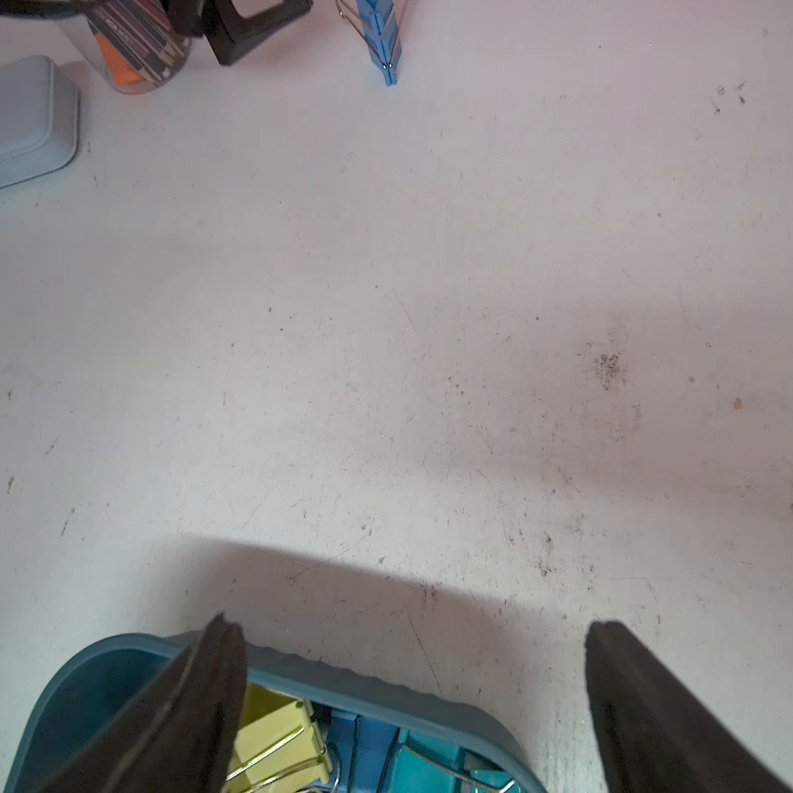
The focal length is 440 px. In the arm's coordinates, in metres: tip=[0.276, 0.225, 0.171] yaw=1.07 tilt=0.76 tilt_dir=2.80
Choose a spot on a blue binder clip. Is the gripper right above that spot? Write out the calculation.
Blue binder clip: pixel (380, 45)
Going straight down, the gripper lands at: (468, 580)
Gap right in the picture: about -0.054 m
Gap up in the picture: about 0.334 m
Picture right, in the arm's axes = (cos(yaw), sin(yaw)) = (cos(1.07), sin(1.07)) = (0.480, 0.877)
Picture up, in the arm's axes = (-sin(yaw), cos(yaw)) = (-0.877, 0.480)
Move = gap right * picture right + gap up * picture up = -0.054 * (0.480, 0.877) + 0.334 * (-0.877, 0.480) = (-0.319, 0.113) m
Goal = tip + move = (0.276, 0.225) + (-0.319, 0.113) = (-0.043, 0.338) m
Length of the move = sqrt((-0.319)^2 + 0.113^2) = 0.338 m
Lined up (within 0.02 m)? 0.338 >= 0.02, so no
